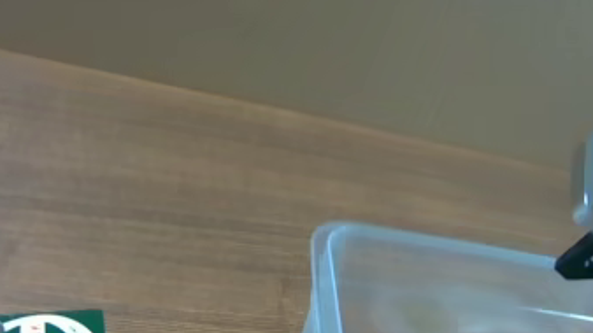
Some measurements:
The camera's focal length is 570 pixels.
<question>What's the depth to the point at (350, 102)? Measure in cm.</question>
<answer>61.7</answer>
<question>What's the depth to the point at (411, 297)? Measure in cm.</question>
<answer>30.5</answer>
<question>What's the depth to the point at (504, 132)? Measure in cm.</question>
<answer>64.7</answer>
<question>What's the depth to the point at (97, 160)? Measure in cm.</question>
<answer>45.2</answer>
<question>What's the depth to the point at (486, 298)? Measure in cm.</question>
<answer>30.9</answer>
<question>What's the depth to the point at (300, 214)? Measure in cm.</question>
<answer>45.6</answer>
